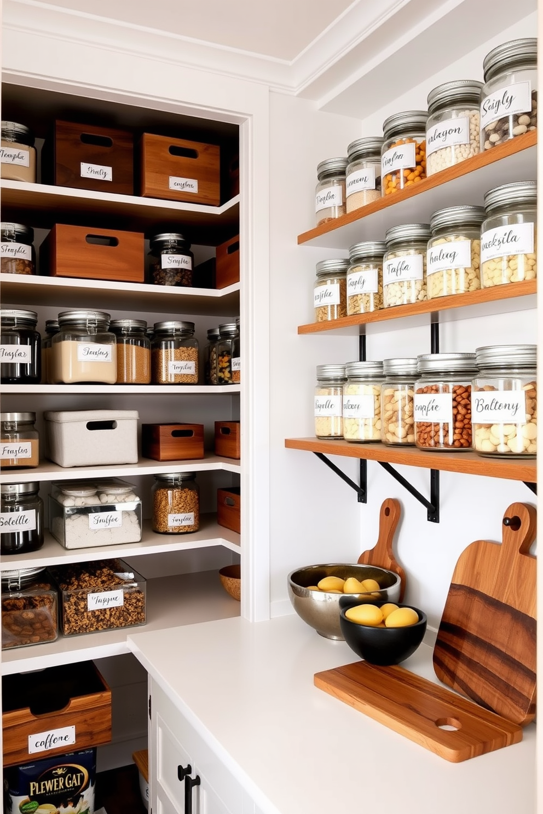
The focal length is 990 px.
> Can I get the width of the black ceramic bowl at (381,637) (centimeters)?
16.0 cm
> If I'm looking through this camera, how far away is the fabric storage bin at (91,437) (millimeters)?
2318 mm
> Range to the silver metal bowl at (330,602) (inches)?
82.7 in
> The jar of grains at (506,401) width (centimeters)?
11.2 cm
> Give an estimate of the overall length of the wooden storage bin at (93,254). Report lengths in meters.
0.242 m
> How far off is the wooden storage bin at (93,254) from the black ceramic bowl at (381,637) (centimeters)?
108.2 cm
